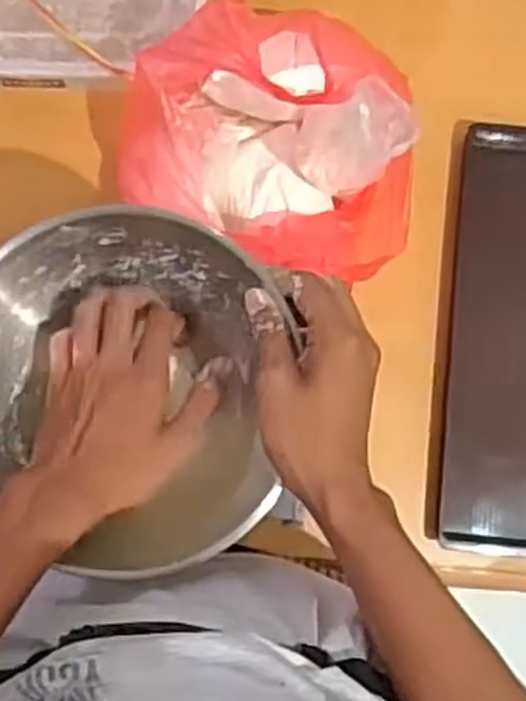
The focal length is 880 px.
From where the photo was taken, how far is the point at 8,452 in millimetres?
562

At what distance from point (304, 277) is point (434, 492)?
0.317 metres

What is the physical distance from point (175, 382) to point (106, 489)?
0.090m

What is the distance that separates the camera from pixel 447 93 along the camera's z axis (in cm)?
85.8

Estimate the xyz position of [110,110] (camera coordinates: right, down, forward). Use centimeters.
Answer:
(-12.6, -19.8, 71.6)

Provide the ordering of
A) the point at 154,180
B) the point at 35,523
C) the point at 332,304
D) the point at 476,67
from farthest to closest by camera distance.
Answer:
the point at 476,67, the point at 154,180, the point at 332,304, the point at 35,523

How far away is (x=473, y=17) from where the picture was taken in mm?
851

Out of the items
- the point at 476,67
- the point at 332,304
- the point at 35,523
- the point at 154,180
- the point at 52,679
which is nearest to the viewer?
the point at 52,679

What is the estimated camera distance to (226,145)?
0.716 metres

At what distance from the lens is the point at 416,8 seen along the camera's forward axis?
84.9cm

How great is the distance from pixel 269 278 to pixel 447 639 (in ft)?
0.742

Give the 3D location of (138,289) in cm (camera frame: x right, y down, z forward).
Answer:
(-8.1, -4.0, 57.0)

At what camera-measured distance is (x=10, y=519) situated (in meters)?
0.471

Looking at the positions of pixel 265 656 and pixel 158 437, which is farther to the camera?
pixel 158 437

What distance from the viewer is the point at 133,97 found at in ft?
2.206

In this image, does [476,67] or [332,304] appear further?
[476,67]

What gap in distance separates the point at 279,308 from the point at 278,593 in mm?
171

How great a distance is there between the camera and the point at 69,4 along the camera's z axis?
0.693 metres

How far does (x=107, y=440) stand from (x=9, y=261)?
123mm

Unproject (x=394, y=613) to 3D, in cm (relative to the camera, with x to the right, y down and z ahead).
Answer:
(6.8, 13.7, 46.1)

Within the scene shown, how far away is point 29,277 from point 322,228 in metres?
0.270

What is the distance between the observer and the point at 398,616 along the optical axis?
460mm

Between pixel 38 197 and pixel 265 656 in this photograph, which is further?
pixel 38 197
